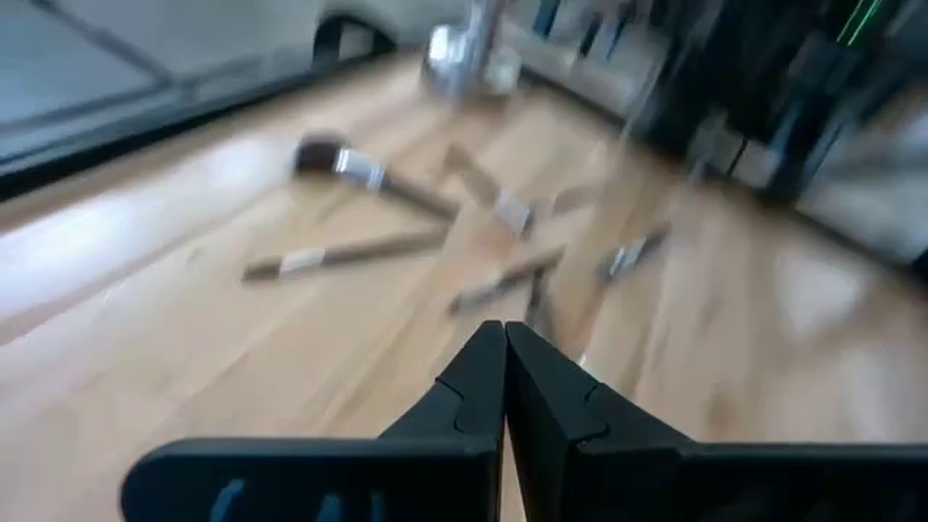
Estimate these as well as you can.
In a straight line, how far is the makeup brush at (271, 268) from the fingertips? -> roughly 24.8 centimeters
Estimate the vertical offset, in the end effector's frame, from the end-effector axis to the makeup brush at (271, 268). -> 5.4 centimeters down
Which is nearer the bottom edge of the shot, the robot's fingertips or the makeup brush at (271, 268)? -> the robot's fingertips
